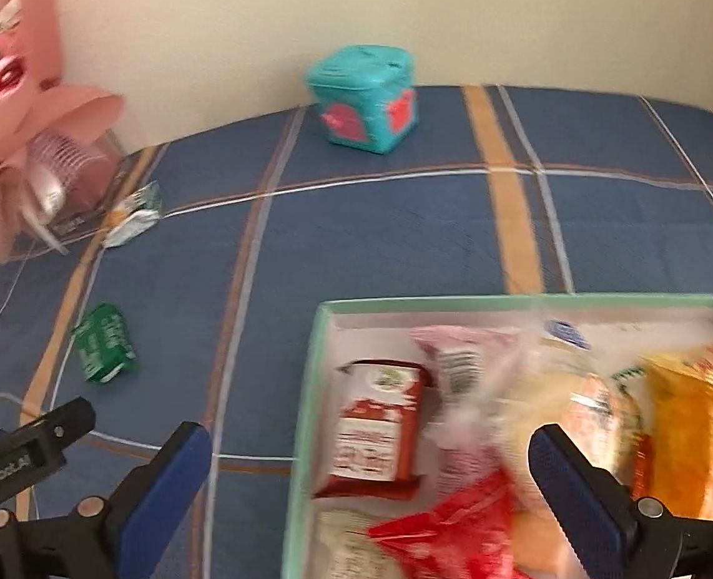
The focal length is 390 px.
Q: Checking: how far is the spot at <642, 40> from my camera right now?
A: about 11.5in
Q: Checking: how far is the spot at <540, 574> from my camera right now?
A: about 5.0in
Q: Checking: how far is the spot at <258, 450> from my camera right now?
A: about 8.6in
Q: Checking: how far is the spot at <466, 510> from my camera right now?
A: about 5.6in
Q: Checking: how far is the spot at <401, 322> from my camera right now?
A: about 9.3in
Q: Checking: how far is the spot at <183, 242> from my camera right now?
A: about 13.1in
